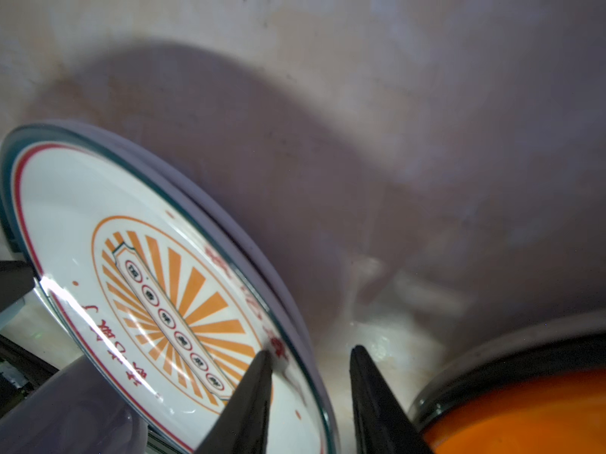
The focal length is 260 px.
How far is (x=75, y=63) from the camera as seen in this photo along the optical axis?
9.7cm

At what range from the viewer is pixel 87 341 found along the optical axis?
0.171 m

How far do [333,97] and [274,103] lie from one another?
18mm

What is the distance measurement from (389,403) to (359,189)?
0.056 metres

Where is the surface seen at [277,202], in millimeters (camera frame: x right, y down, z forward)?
(-9, -9, 95)

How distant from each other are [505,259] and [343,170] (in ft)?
0.183

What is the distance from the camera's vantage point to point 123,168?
0.080m

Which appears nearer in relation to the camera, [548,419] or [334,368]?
[548,419]

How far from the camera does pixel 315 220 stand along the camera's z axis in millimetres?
93

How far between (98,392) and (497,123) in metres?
0.284

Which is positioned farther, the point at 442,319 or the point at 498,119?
the point at 442,319

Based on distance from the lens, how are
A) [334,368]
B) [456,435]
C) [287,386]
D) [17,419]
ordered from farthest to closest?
[17,419] > [334,368] > [287,386] > [456,435]

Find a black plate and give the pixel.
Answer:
(508, 353)

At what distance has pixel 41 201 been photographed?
4.79 inches

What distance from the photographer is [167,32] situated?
7.8cm

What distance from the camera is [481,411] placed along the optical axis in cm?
7.2

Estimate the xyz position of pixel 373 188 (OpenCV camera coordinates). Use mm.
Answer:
(23, -12, 80)

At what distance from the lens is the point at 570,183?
0.061 metres
